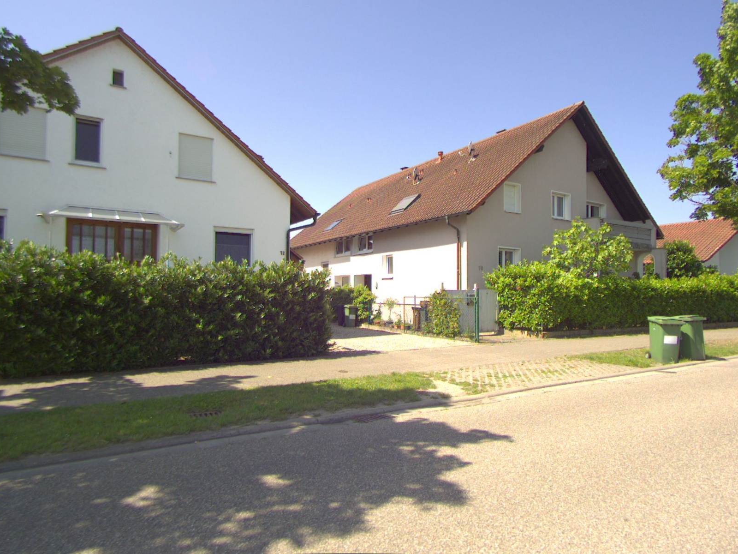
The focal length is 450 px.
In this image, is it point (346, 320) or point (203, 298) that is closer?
point (203, 298)

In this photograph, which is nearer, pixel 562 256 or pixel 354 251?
pixel 562 256

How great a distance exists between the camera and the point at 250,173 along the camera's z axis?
14835 mm

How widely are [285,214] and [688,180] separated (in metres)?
13.9

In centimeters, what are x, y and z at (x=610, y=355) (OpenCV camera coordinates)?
(578, 181, 1106)

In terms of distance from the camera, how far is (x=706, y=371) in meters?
9.07

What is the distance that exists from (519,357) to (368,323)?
349 inches

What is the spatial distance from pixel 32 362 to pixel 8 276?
1494mm

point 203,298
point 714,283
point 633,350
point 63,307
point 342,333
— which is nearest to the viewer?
point 63,307

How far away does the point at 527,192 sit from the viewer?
2067 cm

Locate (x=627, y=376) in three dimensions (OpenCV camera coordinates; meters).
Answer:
(4.73, 1.77, 8.51)

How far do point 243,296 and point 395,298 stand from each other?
950 centimetres

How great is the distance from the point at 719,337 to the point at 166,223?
18218 millimetres

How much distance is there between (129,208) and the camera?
12.8 meters

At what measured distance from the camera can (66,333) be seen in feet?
26.5

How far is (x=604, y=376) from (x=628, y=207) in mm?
19502

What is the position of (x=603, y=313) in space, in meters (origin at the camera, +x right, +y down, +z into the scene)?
(8.92, 1.33, 17.62)

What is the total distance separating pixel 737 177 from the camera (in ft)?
57.0

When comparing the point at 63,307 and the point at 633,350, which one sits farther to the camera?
the point at 633,350

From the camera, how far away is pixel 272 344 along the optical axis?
10.2m

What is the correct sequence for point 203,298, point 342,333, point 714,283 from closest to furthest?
point 203,298
point 342,333
point 714,283

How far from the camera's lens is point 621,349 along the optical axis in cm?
1237

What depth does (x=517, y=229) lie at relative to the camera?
20.2 metres
